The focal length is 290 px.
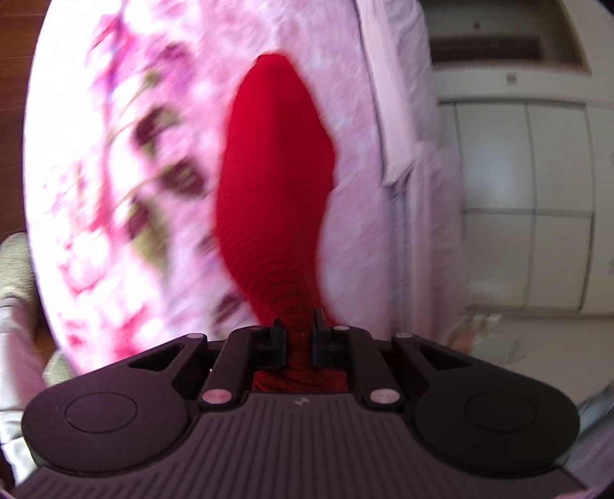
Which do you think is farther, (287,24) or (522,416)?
(287,24)

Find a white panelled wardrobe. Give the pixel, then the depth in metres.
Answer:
[529,199], 1.739 metres

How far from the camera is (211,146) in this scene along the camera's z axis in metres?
0.27

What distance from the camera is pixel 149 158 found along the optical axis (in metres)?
0.21

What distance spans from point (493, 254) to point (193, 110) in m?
2.43

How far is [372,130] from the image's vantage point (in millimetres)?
747

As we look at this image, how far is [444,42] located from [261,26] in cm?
354.1

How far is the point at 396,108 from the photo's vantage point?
0.73 m

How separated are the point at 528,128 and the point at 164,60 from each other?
2461 millimetres

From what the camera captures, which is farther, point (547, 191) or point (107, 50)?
point (547, 191)

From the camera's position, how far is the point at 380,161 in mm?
807

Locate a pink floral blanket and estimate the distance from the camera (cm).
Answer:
[115,172], 18.9 cm

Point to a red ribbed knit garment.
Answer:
[274, 172]

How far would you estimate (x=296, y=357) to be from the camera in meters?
0.12

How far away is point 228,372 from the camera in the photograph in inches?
2.85

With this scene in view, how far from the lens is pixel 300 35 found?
0.41 meters

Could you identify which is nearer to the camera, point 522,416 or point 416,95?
point 522,416

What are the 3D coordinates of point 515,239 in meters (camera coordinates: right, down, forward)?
(1.715, -0.111, 1.879)

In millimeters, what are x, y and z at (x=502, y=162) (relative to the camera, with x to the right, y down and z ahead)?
(1551, -703, 1782)

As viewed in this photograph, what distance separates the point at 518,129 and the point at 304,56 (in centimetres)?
214.3
